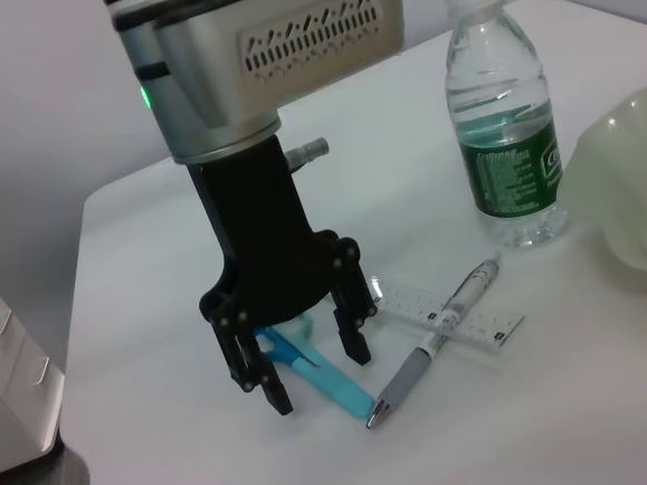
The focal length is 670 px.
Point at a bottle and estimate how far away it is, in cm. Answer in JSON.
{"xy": [500, 116], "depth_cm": 40.1}
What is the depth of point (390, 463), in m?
0.348
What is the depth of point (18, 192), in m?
0.790
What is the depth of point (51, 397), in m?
1.431
